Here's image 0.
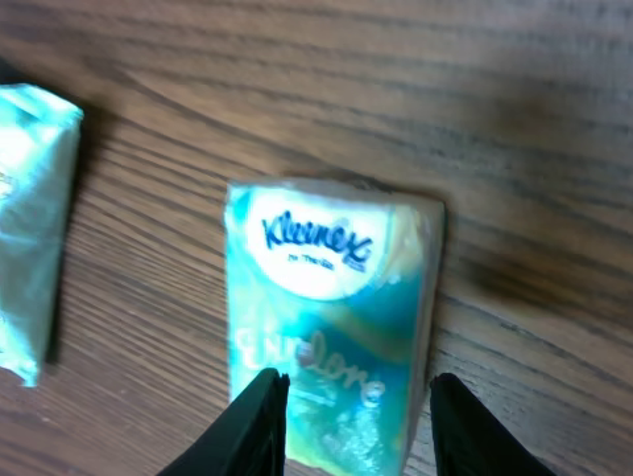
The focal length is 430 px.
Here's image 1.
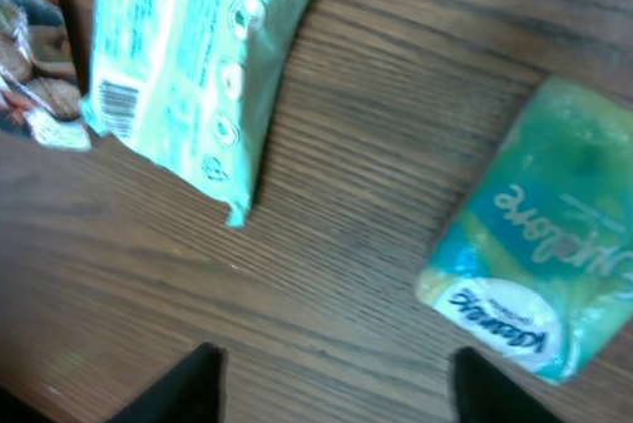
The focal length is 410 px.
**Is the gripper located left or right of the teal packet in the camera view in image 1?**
Left.

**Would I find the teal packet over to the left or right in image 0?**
Left.

